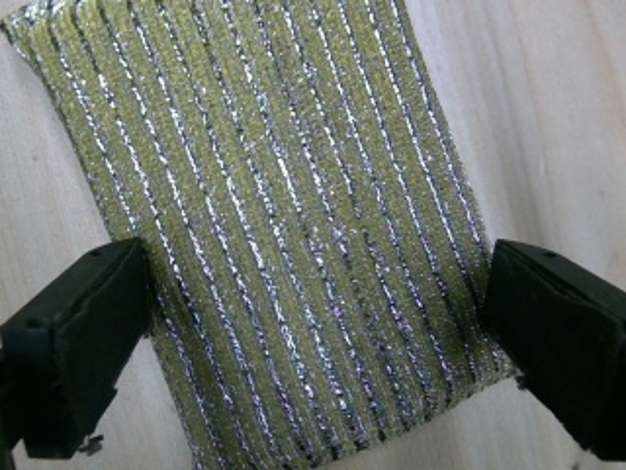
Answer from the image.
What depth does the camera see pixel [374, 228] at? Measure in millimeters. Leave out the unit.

97

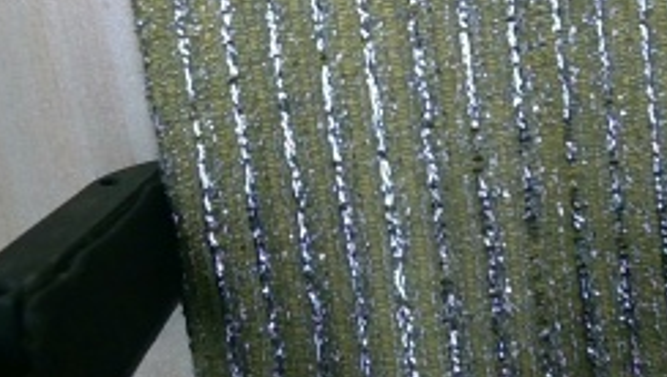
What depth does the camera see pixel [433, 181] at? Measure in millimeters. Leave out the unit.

79

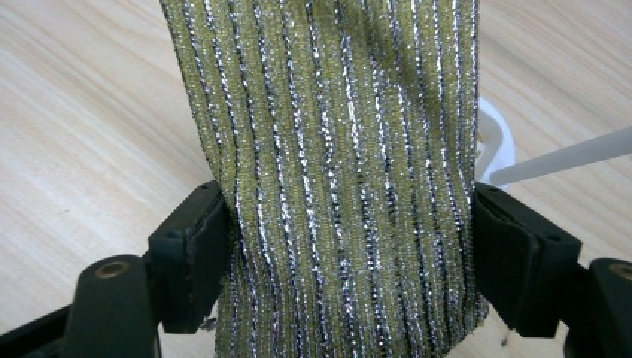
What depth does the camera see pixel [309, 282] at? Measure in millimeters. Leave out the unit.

77

